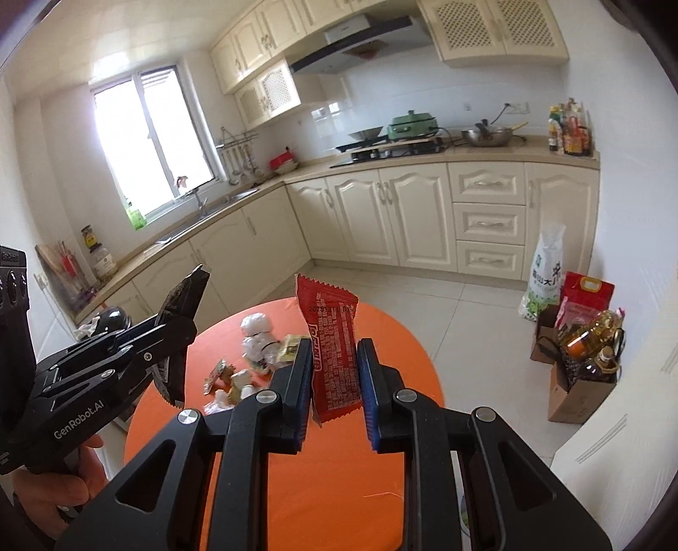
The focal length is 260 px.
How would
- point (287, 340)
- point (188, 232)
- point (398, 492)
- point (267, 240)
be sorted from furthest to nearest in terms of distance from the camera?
point (267, 240) → point (188, 232) → point (287, 340) → point (398, 492)

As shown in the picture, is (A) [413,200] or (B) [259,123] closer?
(A) [413,200]

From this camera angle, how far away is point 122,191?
4.846 feet

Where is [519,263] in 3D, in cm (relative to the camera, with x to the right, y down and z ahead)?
(106.2, -8.8, 121.0)

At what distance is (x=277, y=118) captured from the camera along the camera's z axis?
2.098 m

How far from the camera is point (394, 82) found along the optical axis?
149.4 centimetres

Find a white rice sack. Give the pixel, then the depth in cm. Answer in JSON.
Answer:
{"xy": [545, 271], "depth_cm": 88.5}

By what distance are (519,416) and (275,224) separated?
1.970m

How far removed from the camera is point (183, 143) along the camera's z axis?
1888 mm

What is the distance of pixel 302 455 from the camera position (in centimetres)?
27.8

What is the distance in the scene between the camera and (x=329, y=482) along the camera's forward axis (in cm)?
23.9

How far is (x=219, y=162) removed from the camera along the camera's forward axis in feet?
6.890

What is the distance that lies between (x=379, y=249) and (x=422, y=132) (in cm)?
86.0

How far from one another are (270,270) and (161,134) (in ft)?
5.393

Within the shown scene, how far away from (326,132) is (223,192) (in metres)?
1.092

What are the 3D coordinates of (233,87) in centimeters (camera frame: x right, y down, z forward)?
(-93.7, -181.2, 185.4)

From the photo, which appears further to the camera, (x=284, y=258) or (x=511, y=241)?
(x=284, y=258)

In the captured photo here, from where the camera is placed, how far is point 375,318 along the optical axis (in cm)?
46.3
